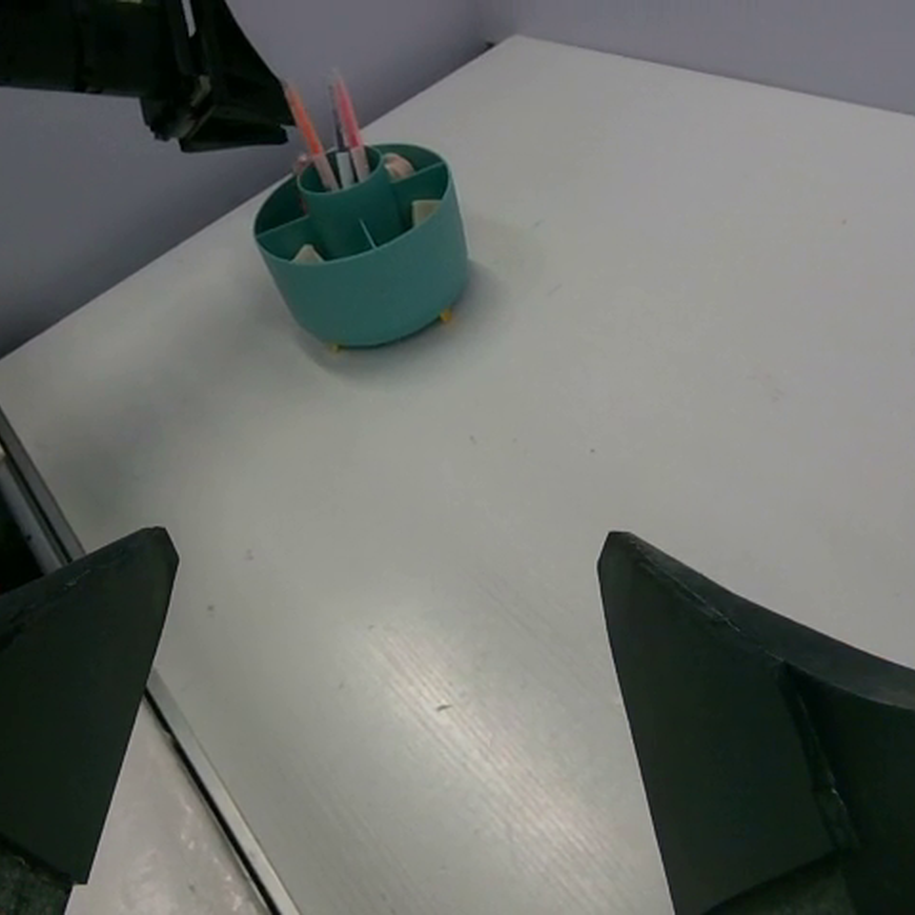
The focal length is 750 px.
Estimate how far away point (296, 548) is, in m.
0.47
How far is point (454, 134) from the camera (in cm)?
75.0
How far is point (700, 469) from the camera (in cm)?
42.7
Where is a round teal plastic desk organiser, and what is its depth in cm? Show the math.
Location: (387, 277)
Edges: (274, 281), (460, 217)
Size in pixels = √((460 - 274)² + (281 - 217)²) = 197 px
Physical size ≈ 13.7 cm
Depth = focal length · physical size / size in pixels = 750 · 13.7 / 197 = 52.2 cm
